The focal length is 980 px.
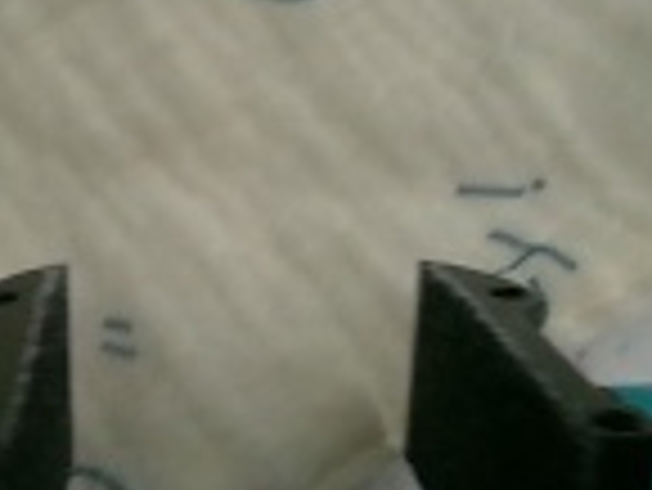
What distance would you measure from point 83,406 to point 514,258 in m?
0.054

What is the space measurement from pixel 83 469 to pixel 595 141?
0.078 m

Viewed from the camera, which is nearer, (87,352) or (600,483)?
(600,483)

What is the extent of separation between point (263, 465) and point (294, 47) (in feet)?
0.188

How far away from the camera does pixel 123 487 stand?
0.108 meters

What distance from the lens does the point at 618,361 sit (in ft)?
0.403

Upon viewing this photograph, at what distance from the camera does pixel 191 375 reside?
0.117 metres

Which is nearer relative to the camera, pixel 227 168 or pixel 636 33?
pixel 227 168

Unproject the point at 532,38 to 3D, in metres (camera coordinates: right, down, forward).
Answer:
(0.027, -0.028, 0.145)

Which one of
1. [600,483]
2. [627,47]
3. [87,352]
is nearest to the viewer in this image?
[600,483]

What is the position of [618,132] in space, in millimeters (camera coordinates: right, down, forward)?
(37, -14, 137)

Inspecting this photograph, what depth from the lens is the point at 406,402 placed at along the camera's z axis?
118 millimetres

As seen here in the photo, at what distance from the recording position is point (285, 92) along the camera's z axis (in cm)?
13.1

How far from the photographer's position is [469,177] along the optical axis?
128 millimetres

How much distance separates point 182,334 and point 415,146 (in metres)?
0.038

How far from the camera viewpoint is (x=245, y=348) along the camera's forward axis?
121mm

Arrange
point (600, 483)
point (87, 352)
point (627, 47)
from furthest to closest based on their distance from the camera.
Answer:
point (627, 47) → point (87, 352) → point (600, 483)

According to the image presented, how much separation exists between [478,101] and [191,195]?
0.141 feet

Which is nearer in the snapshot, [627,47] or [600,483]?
[600,483]

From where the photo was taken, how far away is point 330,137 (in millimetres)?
128

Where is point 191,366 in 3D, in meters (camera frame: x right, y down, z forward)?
(-0.017, 0.015, 0.118)

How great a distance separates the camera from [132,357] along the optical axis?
11.7 cm

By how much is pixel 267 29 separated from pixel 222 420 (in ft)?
0.180
